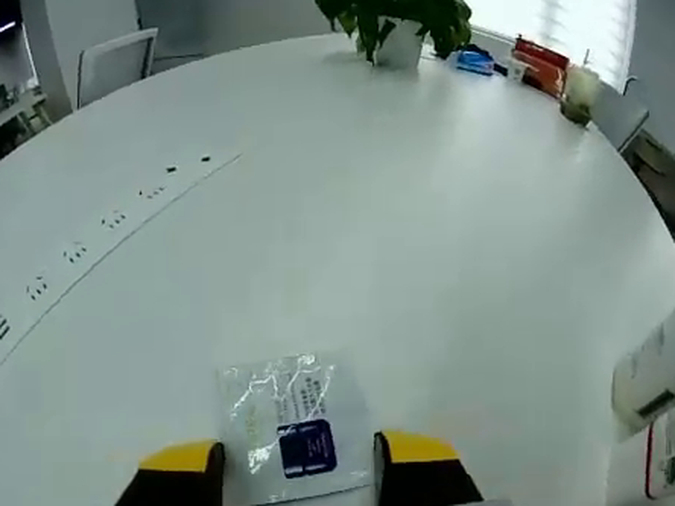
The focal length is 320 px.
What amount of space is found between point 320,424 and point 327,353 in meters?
0.04

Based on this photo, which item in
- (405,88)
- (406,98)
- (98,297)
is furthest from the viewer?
(405,88)

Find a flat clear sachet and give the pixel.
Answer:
[291,427]

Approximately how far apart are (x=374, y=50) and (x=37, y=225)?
703 millimetres

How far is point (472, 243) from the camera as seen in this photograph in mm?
211

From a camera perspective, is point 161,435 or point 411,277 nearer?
point 161,435

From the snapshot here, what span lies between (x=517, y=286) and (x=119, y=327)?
243 mm

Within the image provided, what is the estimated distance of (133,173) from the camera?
0.864 ft

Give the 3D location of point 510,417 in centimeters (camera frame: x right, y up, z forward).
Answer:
(8.8, -7.5, 12.5)

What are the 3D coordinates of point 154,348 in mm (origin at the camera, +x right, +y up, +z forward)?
(-92, -47, 137)

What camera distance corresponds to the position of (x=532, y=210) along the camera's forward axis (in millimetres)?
256

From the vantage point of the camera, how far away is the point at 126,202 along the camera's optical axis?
0.745 feet

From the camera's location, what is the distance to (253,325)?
153 mm

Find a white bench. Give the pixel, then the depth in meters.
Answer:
(437, 246), 0.205 meters

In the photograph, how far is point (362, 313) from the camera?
16.3cm

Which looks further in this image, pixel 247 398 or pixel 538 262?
pixel 538 262

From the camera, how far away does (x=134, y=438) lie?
0.10m

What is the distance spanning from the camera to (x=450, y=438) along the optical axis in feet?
0.39

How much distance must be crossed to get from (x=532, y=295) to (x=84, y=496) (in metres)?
0.27
